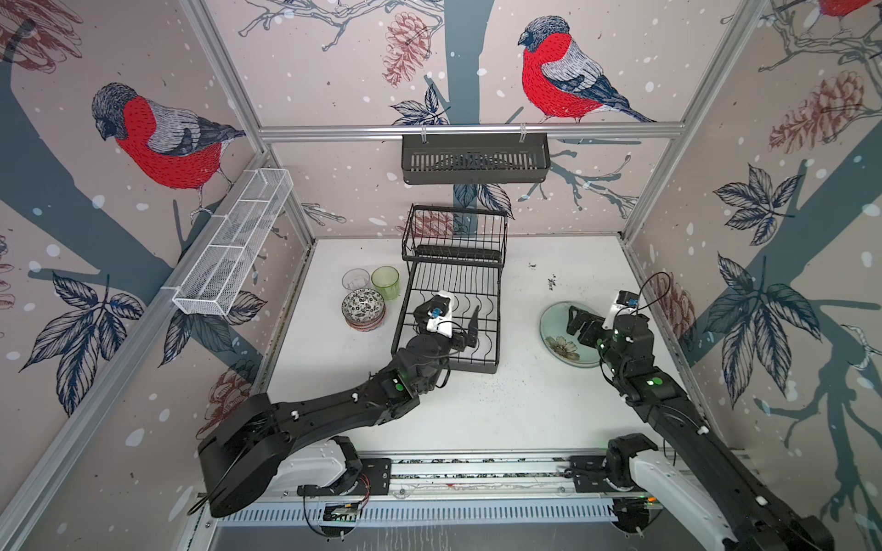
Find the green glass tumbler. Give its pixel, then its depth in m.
(384, 279), 1.033 m
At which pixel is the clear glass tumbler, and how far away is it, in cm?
(360, 279), 105.9 cm
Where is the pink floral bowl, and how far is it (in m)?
(366, 305), 0.990 m
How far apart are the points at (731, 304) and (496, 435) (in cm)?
64.1
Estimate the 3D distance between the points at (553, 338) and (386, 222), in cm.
70.4
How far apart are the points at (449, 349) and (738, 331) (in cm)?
68.2
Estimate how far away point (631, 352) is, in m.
0.597
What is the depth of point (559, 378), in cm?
89.5
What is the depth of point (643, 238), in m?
1.198
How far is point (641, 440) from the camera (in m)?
0.672
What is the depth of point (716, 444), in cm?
48.4
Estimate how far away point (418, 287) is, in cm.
106.3
